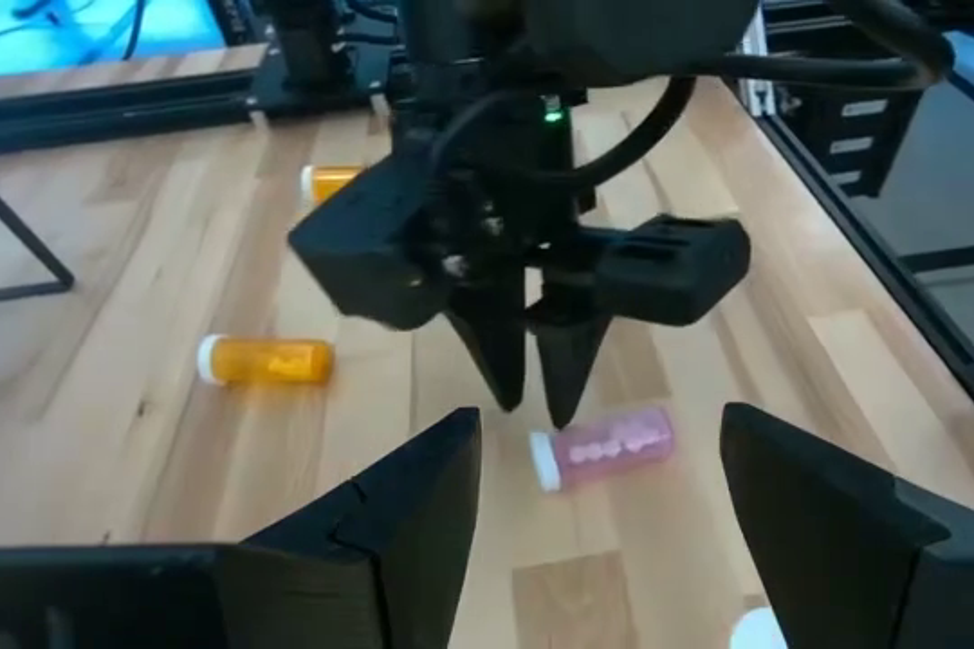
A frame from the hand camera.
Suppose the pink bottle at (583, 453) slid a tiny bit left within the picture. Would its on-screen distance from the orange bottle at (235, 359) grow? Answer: no
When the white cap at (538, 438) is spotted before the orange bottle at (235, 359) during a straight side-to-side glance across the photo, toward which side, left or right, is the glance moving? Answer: left
